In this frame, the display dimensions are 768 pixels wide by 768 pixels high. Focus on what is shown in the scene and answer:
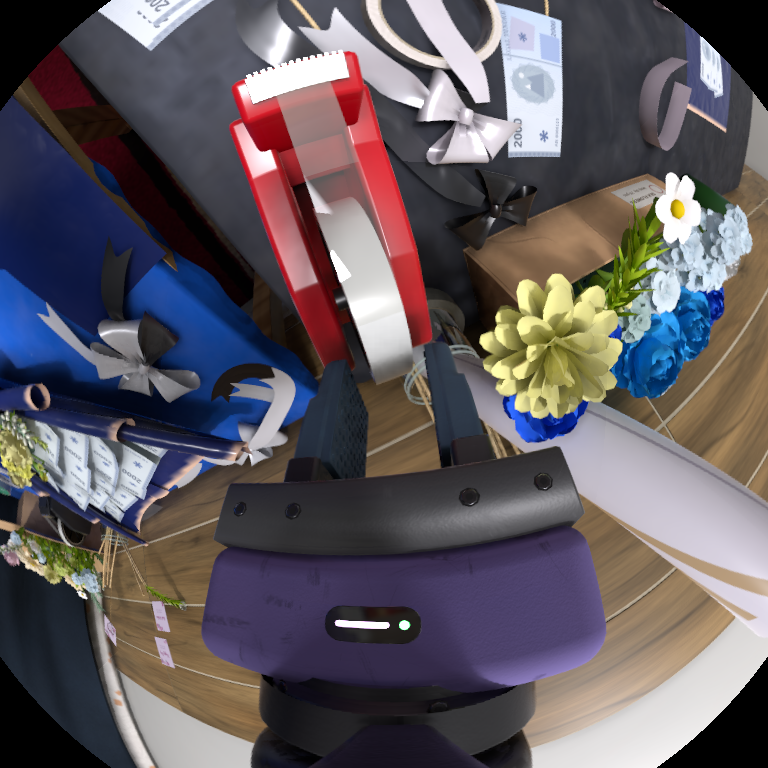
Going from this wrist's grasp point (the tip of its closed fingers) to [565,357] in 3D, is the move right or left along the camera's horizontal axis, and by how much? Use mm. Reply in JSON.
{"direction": "right", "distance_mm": 61}

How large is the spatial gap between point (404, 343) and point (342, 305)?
0.044 meters

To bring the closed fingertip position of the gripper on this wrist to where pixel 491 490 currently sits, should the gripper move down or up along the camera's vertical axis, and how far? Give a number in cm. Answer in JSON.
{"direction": "down", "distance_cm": 2.4}

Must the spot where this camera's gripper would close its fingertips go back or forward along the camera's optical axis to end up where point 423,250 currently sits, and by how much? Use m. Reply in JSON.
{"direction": "forward", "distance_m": 0.092}

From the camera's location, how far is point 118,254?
0.407 ft

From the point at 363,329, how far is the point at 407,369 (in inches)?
1.36

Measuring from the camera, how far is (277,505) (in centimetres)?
6.7

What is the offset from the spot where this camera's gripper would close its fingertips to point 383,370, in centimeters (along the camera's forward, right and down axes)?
(-1.4, -0.4, -0.5)

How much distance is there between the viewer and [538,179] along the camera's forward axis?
18.5cm

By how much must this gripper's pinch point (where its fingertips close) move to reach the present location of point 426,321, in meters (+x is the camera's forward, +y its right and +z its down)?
(0.019, 0.019, -0.033)

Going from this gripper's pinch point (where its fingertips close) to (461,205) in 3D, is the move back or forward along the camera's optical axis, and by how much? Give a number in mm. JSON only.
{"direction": "forward", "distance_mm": 64}

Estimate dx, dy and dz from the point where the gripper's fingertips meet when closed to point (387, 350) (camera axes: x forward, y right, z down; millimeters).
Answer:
(-24, -3, -12)

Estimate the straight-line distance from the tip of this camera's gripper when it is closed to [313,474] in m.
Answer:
0.064

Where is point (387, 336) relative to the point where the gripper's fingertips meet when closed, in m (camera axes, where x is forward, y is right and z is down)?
(-0.028, -0.003, -0.017)

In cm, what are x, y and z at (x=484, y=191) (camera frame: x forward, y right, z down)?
(18.8, 8.4, -16.0)

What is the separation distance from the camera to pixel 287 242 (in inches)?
4.30

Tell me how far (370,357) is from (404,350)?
1.4cm

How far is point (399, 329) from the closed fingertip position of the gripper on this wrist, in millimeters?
35

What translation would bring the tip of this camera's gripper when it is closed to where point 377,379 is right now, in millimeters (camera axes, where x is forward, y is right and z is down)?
(-8, -7, -2)

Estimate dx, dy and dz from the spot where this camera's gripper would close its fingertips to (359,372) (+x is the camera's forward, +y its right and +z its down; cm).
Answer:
(19.5, -3.3, -1.3)
